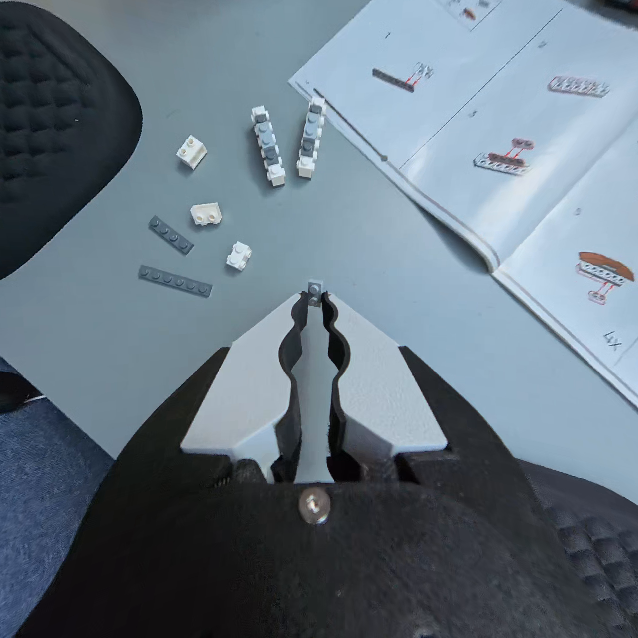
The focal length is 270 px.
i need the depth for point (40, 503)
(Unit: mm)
169

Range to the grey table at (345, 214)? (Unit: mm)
184

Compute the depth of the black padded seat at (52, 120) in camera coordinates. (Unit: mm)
165

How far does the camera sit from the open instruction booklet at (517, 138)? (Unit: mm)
179

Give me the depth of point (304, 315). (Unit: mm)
125

